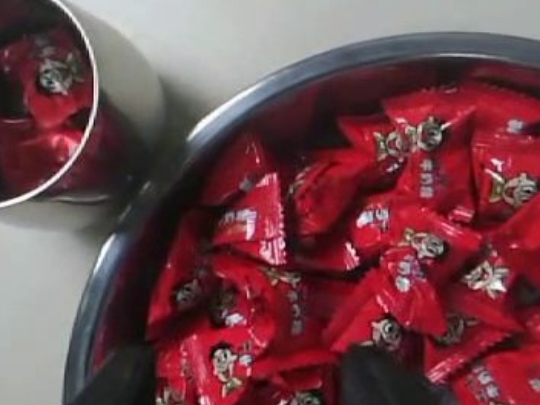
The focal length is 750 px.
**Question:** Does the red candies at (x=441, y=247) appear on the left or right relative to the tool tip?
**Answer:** right

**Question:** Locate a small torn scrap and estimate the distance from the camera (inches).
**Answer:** no small torn scrap in view

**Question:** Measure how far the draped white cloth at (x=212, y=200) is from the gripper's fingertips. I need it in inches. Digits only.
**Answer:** not in frame

